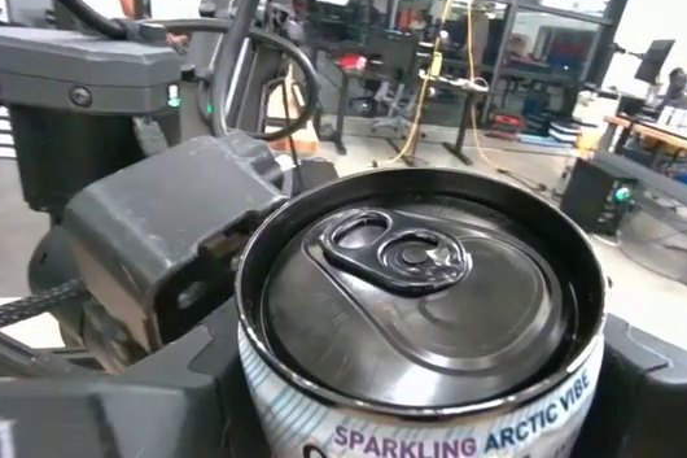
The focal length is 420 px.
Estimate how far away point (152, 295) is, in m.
0.109
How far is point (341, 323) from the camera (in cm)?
6.6
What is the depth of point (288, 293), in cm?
7.4
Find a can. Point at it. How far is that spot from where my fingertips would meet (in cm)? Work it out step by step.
Where the fingertips would meet: at (411, 291), depth ≈ 10.9 cm
Can: at (420, 287), depth ≈ 6.9 cm
Ahead = object depth − fingertip depth = 6.9 − 10.9 = -4.0 cm
Right of the fingertips ≈ -0.2 cm
Down from the fingertips ≈ -0.7 cm
Total distance = √(ahead² + right² + down²) = √((-4.0)² + (-0.2)² + (-0.7)²) = 4.1 cm
